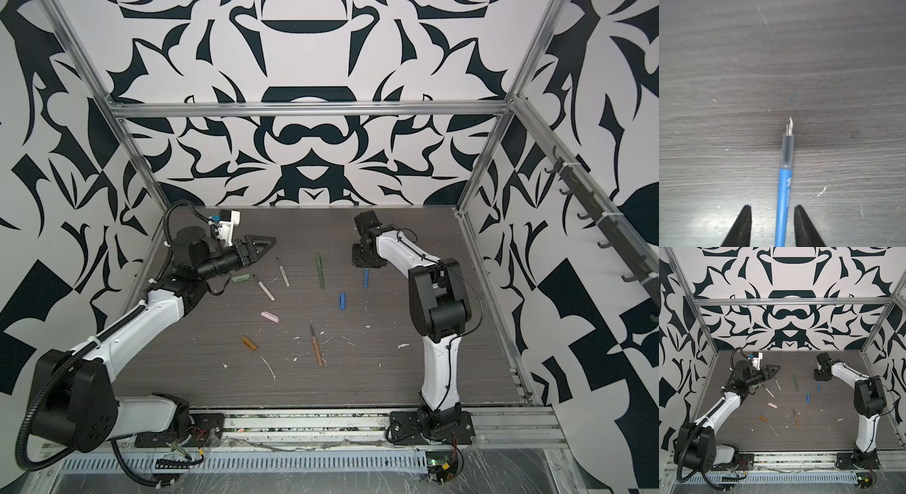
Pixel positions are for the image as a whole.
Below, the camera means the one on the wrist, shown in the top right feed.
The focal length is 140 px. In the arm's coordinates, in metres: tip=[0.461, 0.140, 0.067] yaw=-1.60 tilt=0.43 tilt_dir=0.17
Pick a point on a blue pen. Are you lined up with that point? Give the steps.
Blue pen: pixel (784, 200)
Going straight down, the gripper lands at: (776, 181)
Error right in the image: about 0.007 m
Error up in the image: about -0.013 m
Image right, in the arm's axes = (cos(yaw), sin(yaw)) = (cos(-1.60), sin(-1.60)) = (-0.029, -1.000)
Image up, in the arm's axes = (-sin(yaw), cos(yaw)) = (1.000, -0.029)
Move = error right * image right + error up * image up = 0.007 * (-0.029, -1.000) + (-0.013) * (1.000, -0.029) = (-0.013, -0.007) m
Goal = tip + move = (0.461, 0.140) + (-0.013, -0.007) = (0.448, 0.133) m
Distance to move = sqrt((-0.013)^2 + (-0.007)^2) = 0.015 m
Lined up (within 0.02 m)? 0.015 < 0.02, so yes
